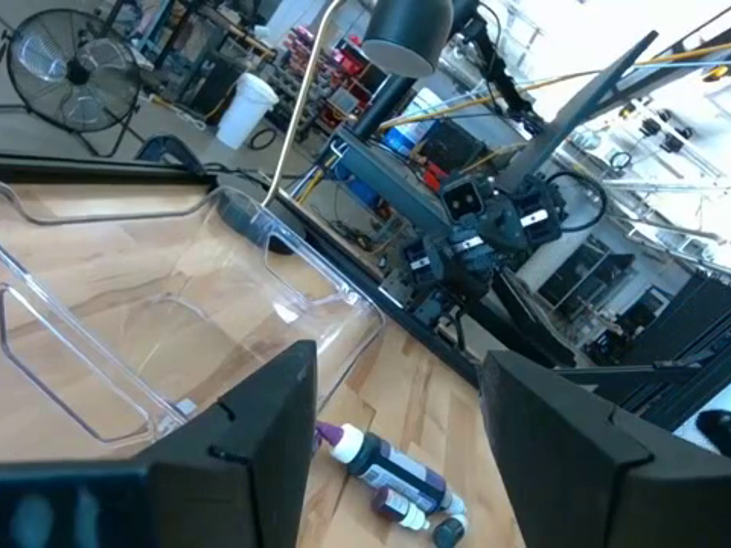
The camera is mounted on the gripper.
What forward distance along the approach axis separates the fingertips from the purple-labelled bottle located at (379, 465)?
20.9 centimetres
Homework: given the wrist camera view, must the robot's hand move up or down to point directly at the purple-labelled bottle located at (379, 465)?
Down
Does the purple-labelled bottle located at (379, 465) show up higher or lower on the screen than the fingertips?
Lower
